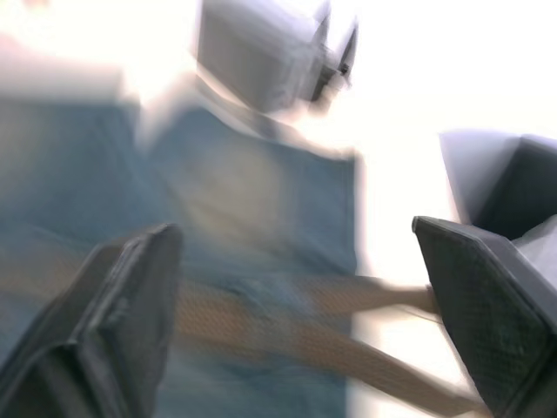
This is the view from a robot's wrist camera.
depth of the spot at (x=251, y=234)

It's roughly 302 mm from the lens.

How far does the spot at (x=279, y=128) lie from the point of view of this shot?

I'd estimate 440 mm.

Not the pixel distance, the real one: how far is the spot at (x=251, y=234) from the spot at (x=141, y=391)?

It's about 237 mm.

